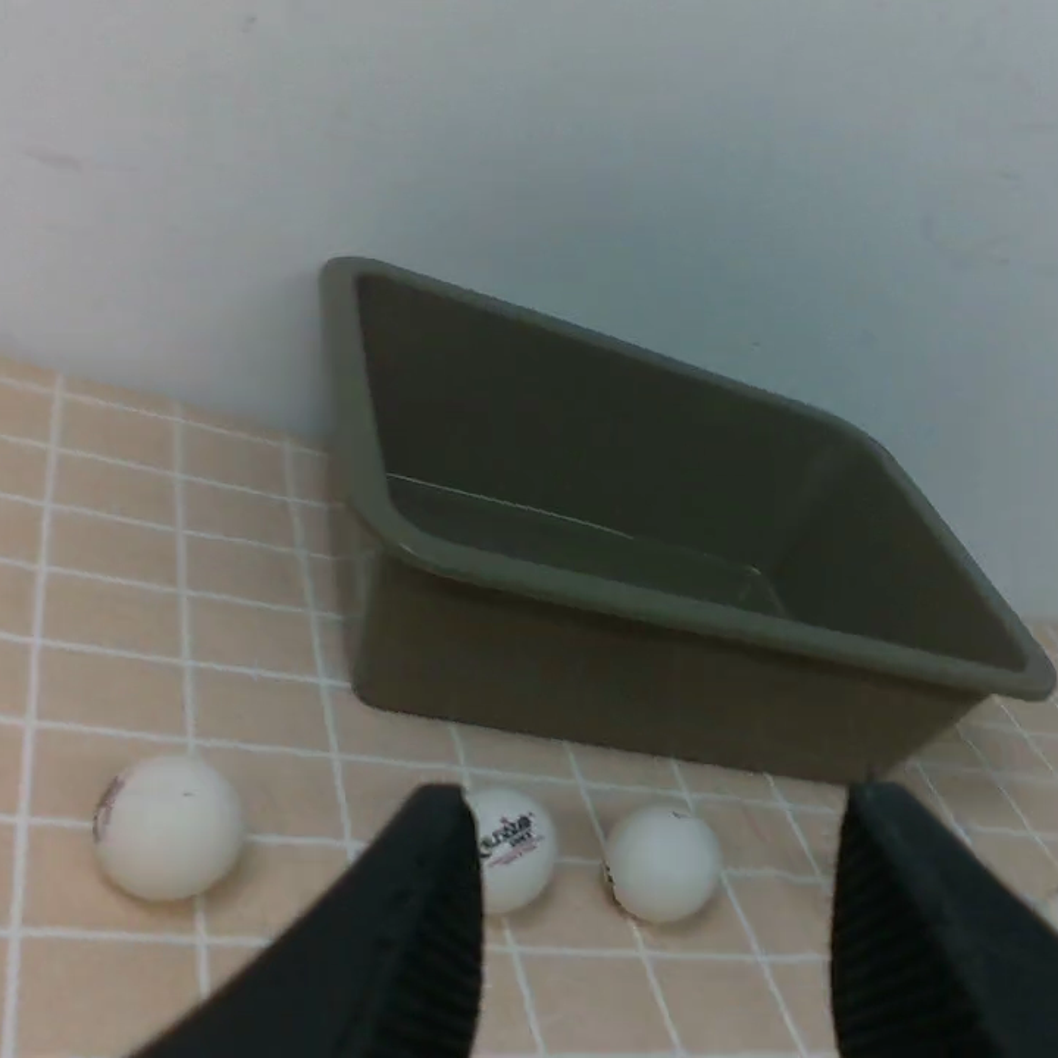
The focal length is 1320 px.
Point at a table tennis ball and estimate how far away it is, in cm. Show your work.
Pixel: (166, 820)
Endpoints: (150, 758), (185, 897)
Span in the image = √((185 − 150)² + (897 − 758)²) = 143 px
Physical span ≈ 3.9 cm
Depth = focal length × physical span ÷ span in the image = 1320 × 3.9 ÷ 143 = 36.0 cm
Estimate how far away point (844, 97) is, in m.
0.596
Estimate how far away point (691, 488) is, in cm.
67.4
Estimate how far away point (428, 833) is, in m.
0.101
